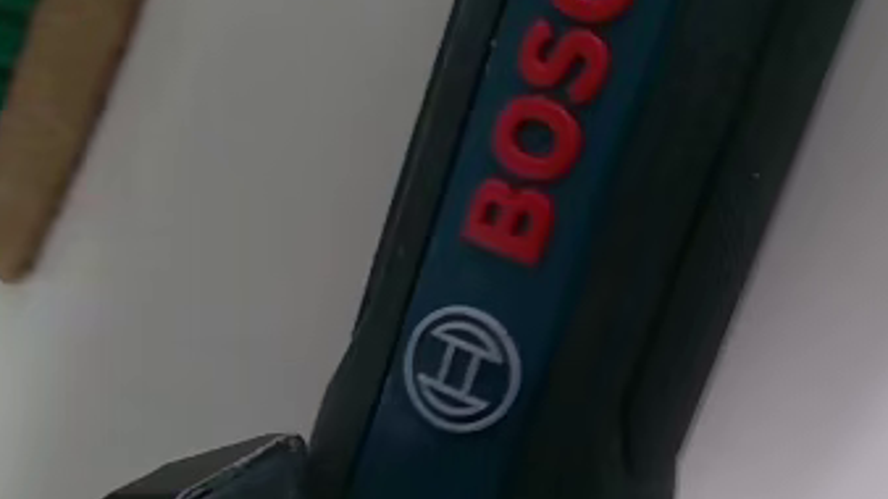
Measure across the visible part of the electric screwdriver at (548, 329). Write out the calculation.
Physical size ≈ 3.2 cm
Endpoints: (374, 261), (701, 389)
Size in pixels = √((701 − 374)² + (389 − 261)²) = 351 px
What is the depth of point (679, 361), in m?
0.093
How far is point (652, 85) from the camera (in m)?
0.084
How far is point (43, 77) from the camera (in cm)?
12.1
